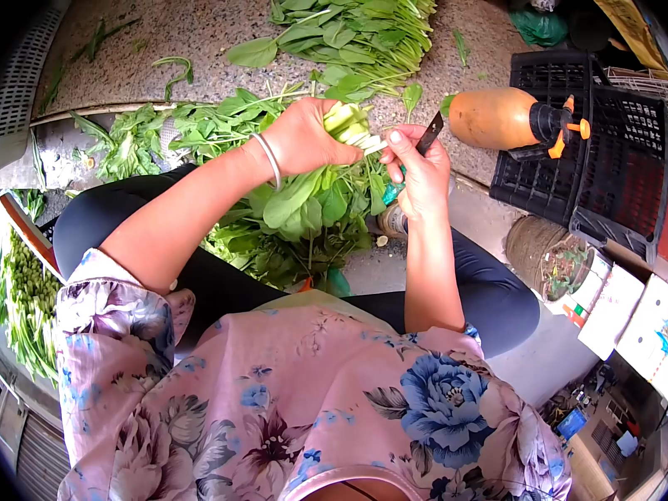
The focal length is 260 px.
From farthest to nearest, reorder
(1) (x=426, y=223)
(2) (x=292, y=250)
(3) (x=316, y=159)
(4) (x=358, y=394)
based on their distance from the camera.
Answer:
1. (2) (x=292, y=250)
2. (1) (x=426, y=223)
3. (3) (x=316, y=159)
4. (4) (x=358, y=394)

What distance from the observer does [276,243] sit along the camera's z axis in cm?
49.6

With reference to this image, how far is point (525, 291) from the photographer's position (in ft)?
1.182

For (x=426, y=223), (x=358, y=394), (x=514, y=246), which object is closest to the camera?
(x=358, y=394)

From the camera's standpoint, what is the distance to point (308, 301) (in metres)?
0.352

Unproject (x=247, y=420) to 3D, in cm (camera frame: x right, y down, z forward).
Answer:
(-5.4, 10.1, 12.4)

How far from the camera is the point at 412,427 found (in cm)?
14.5

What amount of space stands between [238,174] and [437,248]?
0.756ft

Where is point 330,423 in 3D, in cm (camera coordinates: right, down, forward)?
(-0.3, 9.9, 12.4)

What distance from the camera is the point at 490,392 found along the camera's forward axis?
14.9cm

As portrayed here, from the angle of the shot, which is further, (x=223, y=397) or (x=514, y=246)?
(x=514, y=246)

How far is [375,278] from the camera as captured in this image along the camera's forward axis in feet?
2.893

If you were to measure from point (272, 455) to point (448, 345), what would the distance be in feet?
0.758

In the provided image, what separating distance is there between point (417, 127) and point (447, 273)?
0.179 meters

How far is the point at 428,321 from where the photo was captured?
12.12 inches

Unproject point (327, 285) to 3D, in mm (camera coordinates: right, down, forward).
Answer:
(-15, 75, 552)

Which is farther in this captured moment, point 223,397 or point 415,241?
point 415,241

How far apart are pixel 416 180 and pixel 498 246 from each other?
0.814m

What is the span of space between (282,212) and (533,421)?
1.100 feet

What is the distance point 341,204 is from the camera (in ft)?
1.618

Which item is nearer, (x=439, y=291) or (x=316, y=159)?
(x=316, y=159)

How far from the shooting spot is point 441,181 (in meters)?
0.262

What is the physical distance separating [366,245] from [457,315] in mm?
346
